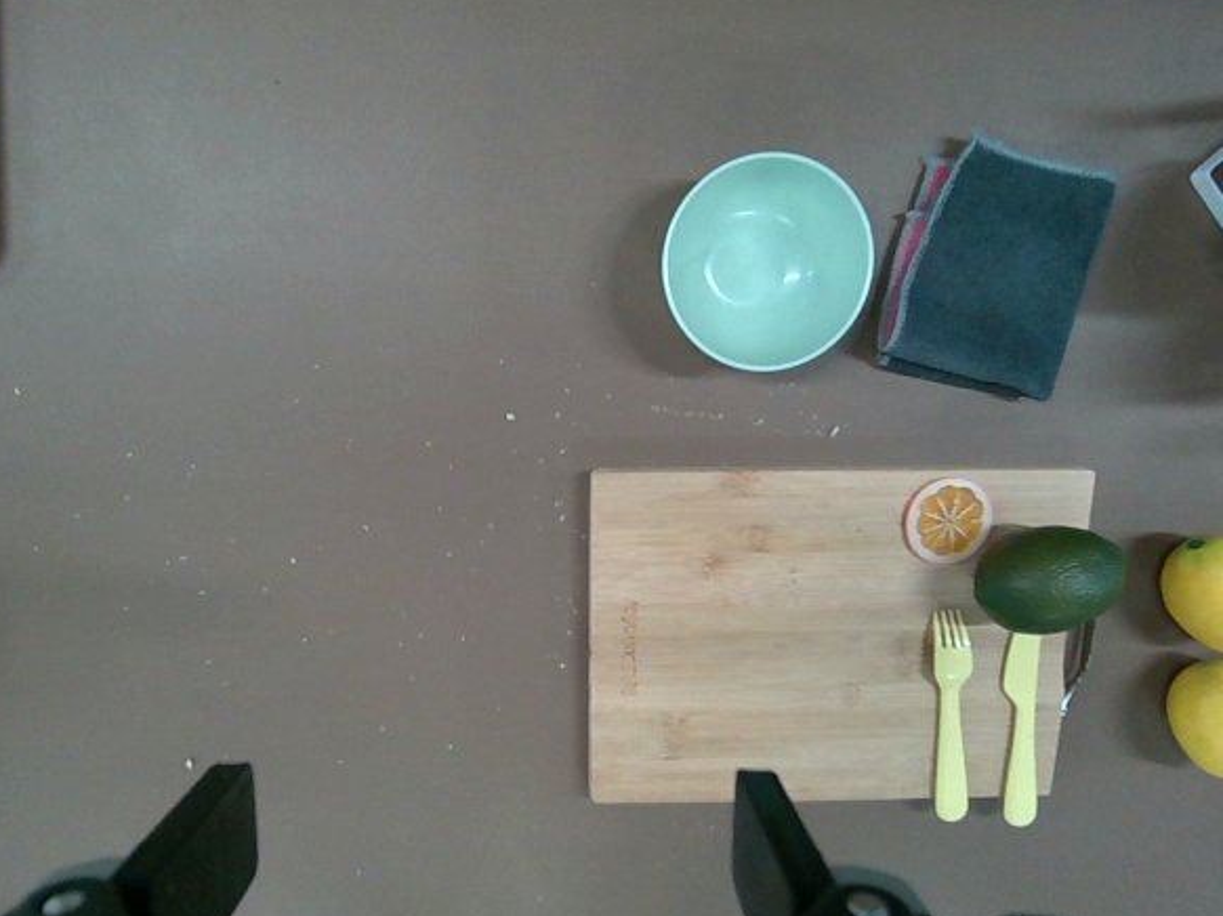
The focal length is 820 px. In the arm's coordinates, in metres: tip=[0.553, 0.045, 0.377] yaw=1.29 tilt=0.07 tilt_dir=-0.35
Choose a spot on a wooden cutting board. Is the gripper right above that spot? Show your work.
Wooden cutting board: at (763, 604)
Spot straight below the gripper: (536, 477)
Gap right in the picture ≈ 0.150 m
Gap up in the picture ≈ -0.085 m
Picture right, in the arm's axes = (cos(yaw), sin(yaw)) = (cos(1.29), sin(1.29)) = (0.277, 0.961)
Picture up, in the arm's axes = (-sin(yaw), cos(yaw)) = (-0.961, 0.277)
Move = gap right × picture right + gap up × picture up = 0.150 × (0.277, 0.961) + (-0.085) × (-0.961, 0.277) = (0.123, 0.121) m
Target = tip + move = (0.553, 0.045) + (0.123, 0.121) = (0.676, 0.166) m
Length of the move = √(0.123² + 0.121²) = 0.173 m
Lined up (within 0.02 m)? 0.173 ≥ 0.02, so no
